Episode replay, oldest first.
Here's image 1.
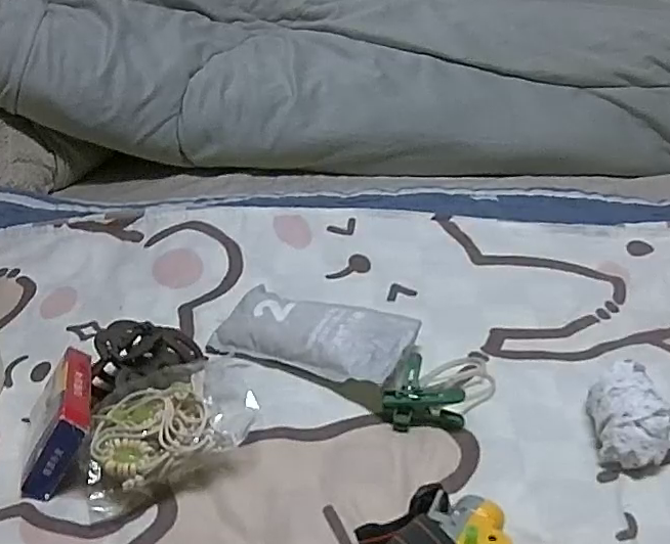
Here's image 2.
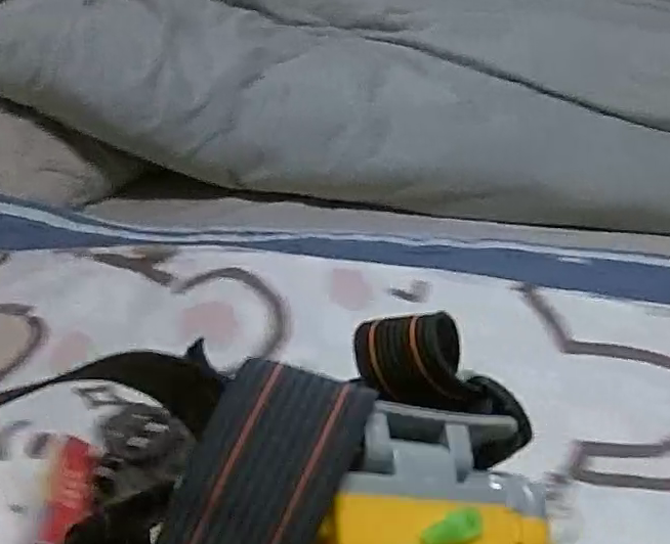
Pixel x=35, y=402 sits 48.1 cm from the camera.
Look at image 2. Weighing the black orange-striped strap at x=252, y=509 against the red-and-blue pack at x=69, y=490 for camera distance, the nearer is the black orange-striped strap.
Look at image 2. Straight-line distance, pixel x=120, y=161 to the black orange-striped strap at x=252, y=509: 73.9 cm.
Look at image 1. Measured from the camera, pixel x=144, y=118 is 81.7 cm away.
